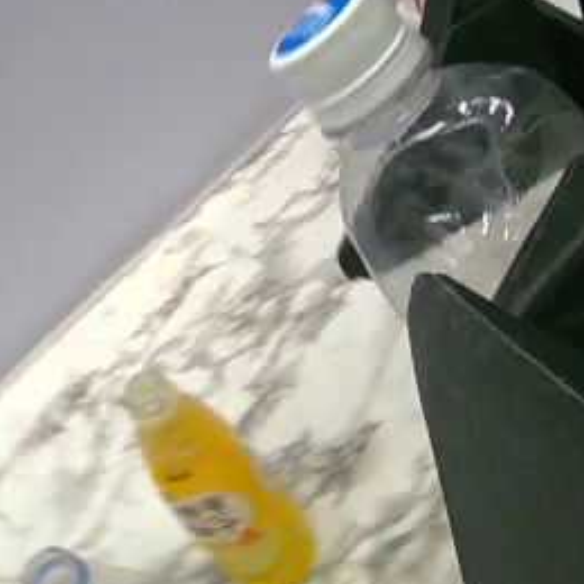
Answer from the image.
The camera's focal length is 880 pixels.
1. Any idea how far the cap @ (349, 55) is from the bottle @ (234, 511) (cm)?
41.0
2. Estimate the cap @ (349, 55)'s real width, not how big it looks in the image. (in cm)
3.0
